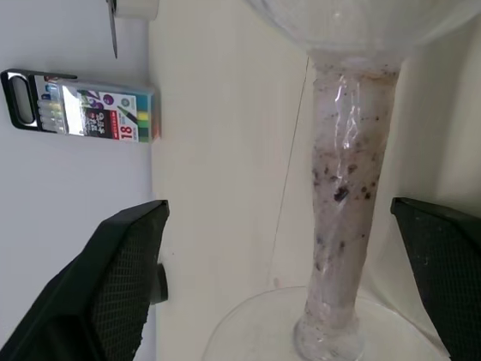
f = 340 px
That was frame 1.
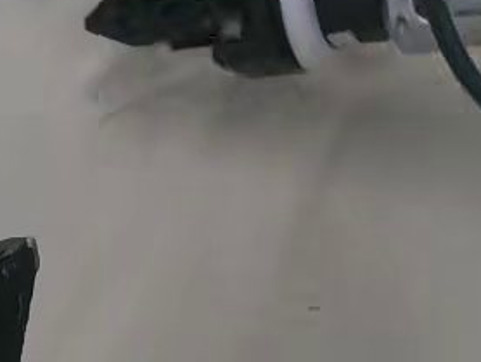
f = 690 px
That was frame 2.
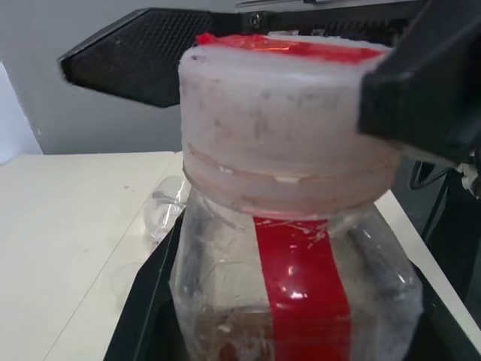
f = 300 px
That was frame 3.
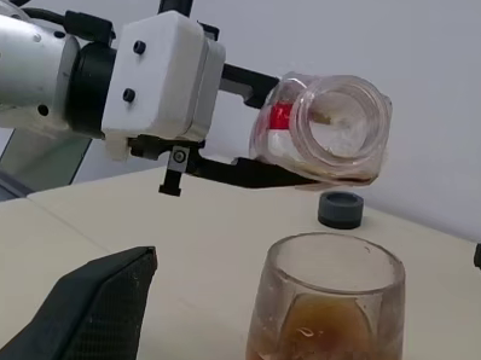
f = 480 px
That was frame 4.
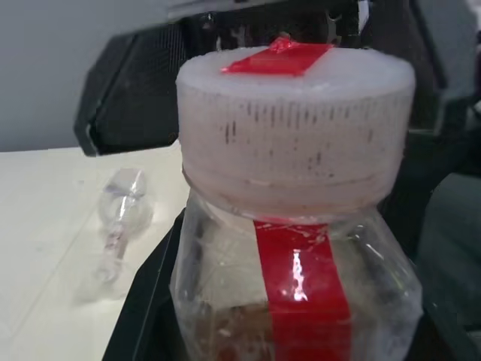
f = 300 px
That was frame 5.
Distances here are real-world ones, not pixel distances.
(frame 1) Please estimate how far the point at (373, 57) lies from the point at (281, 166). roughly 0.107 meters
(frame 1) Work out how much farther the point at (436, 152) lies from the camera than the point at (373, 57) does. Close to 0.022 meters.
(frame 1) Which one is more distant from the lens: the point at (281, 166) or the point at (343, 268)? The point at (281, 166), by depth.
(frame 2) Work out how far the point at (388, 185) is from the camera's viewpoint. Depth: 0.301 meters.
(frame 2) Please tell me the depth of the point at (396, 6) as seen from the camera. That's 0.248 meters.
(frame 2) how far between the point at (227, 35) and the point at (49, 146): It comes to 0.104 meters.
